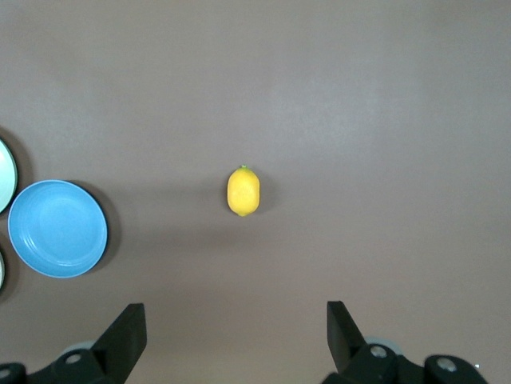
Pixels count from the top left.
I'm curious how long the yellow lemon near (243, 192) is.
Answer:
9.2 cm
How wide is the yellow lemon near (243, 192) from the gripper's point of view?
Answer:
5.9 cm
Estimate depth: the blue plate near (57, 229).
Answer:
61.9 cm
What's the distance between the yellow lemon near (243, 192) and the blue plate near (57, 229)?
Answer:
39.4 cm
